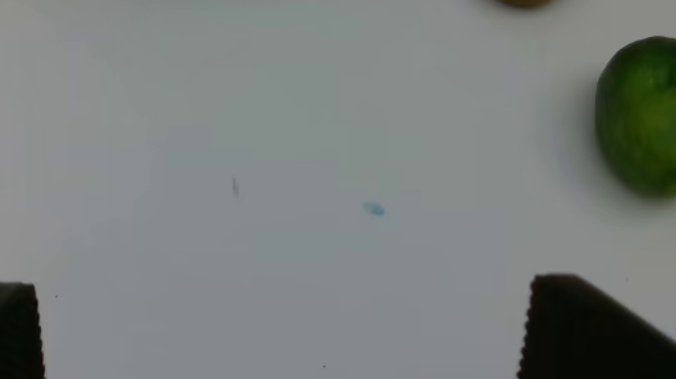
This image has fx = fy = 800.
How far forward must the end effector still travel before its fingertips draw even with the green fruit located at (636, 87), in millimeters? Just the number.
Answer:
256
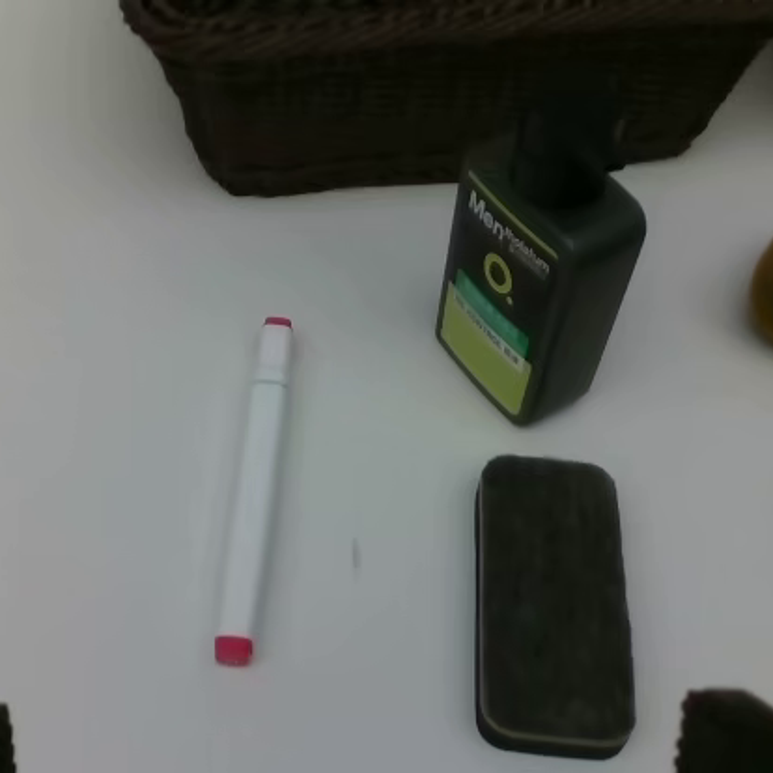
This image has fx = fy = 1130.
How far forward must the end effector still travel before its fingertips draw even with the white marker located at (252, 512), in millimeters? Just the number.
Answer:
271
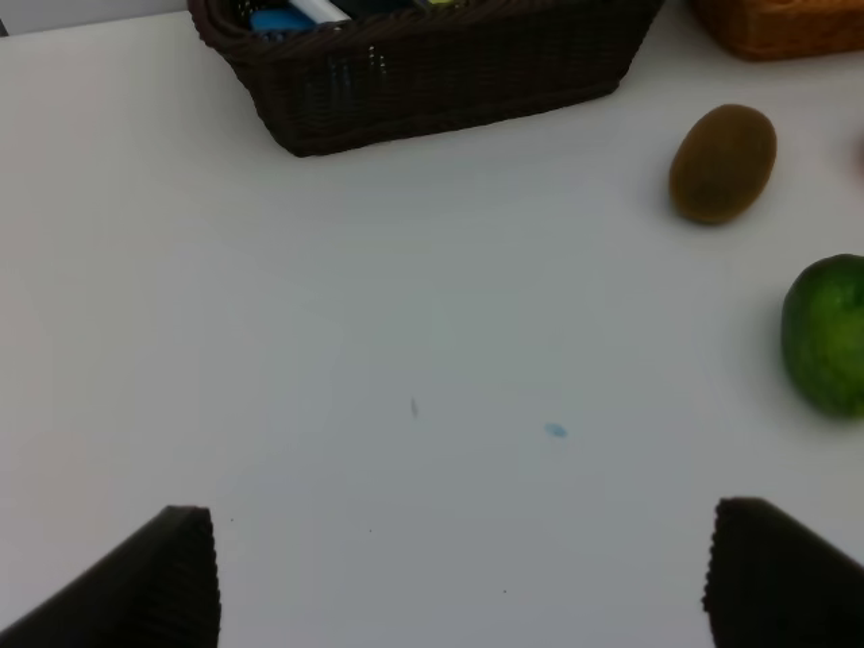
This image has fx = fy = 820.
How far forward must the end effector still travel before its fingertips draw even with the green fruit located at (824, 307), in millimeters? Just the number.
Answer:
256
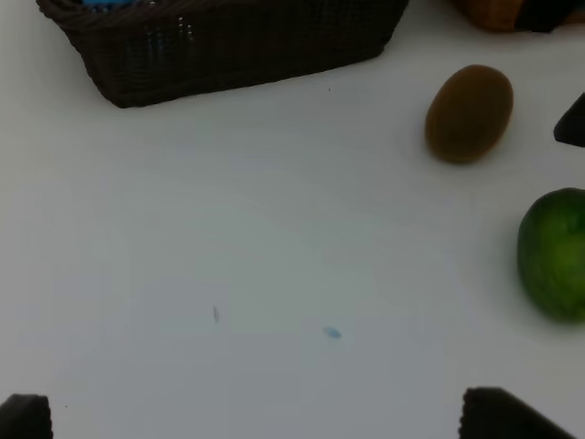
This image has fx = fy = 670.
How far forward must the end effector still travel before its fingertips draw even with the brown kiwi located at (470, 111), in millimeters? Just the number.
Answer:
362
